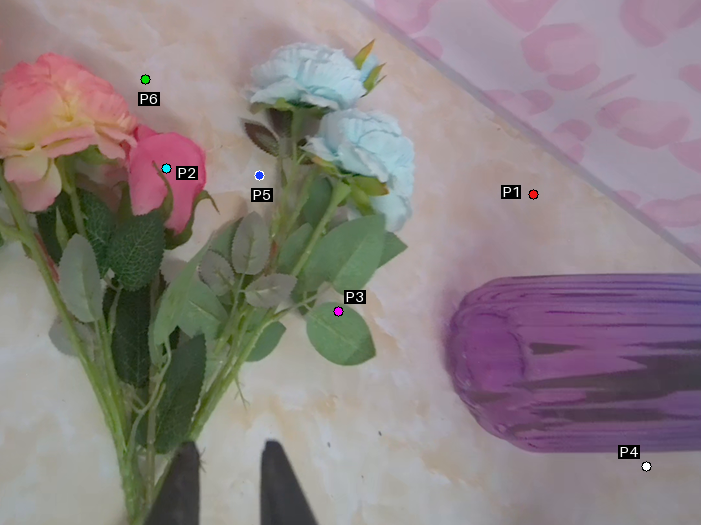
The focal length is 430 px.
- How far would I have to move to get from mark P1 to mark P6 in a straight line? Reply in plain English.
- ~36.0 cm
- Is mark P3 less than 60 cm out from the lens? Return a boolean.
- true
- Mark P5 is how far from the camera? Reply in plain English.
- 28.4 cm, roughly.
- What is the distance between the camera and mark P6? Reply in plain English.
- It's roughly 24.6 cm from the lens.
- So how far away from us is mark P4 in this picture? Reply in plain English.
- Approximately 45.2 cm.
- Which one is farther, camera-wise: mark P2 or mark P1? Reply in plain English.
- Mark P1 lies farther out.
